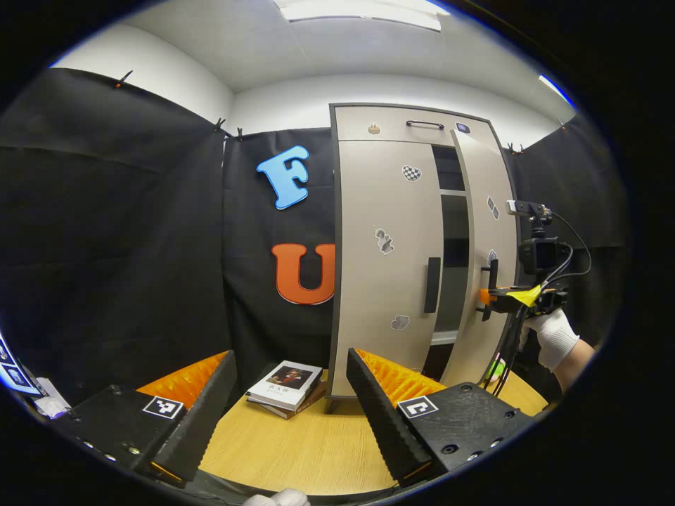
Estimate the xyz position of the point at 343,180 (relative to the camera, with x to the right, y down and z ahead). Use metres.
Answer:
(0.018, -0.181, 0.477)

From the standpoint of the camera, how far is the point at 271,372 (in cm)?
66.6

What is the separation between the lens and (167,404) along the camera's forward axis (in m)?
0.05

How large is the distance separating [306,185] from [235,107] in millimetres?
1252

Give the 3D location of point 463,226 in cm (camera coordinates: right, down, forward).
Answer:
(45.6, -10.6, 71.6)

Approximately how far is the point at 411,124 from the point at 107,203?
0.86 meters

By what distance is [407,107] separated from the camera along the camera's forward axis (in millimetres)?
467

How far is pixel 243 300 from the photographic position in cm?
90.5

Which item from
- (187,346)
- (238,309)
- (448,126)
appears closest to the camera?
(448,126)

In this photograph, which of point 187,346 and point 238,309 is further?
point 238,309

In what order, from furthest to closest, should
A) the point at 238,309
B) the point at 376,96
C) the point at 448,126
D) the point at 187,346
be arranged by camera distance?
the point at 376,96, the point at 238,309, the point at 187,346, the point at 448,126

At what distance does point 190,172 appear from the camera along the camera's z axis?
2.226 feet

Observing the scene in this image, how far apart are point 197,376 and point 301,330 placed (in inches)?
34.97

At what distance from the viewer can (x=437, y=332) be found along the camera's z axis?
539 mm

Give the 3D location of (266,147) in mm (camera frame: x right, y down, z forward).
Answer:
(-319, -584, 942)

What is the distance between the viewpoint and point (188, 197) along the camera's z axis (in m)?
0.68

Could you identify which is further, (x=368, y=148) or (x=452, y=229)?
(x=452, y=229)

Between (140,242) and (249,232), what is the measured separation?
18.89 inches

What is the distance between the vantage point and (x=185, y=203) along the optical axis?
26.42 inches

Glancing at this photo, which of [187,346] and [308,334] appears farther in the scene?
[308,334]

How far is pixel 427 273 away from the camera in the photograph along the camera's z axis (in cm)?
47.4

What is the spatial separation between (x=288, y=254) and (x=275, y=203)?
0.26m

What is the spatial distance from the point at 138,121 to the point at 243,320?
1.04 meters
